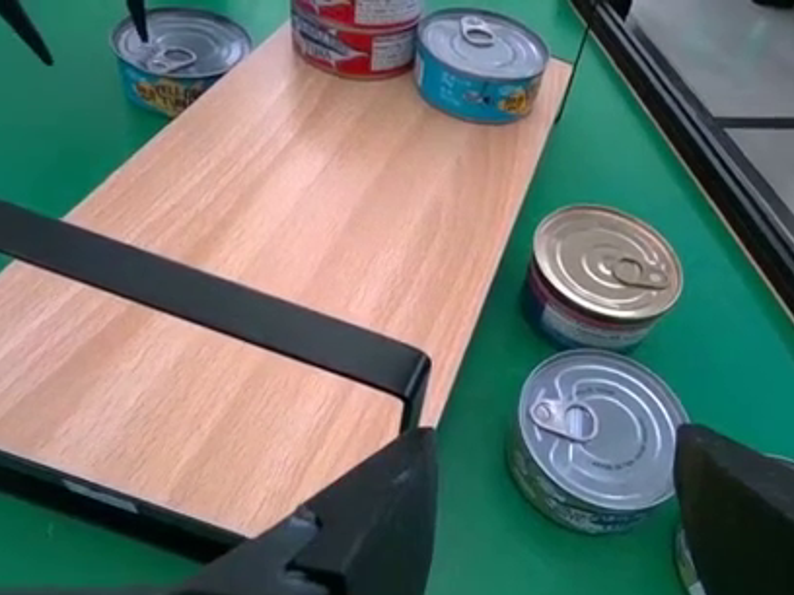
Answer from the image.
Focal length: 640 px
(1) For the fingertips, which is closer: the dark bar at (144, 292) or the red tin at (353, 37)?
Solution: dark bar
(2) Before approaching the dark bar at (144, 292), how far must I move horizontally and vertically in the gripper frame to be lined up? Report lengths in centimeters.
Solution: left: 7.6, up: 2.4
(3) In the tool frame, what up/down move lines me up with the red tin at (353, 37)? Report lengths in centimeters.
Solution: up: 10.0
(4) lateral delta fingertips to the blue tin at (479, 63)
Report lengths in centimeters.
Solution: left: 1.7
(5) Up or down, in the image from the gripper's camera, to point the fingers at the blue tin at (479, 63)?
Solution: up
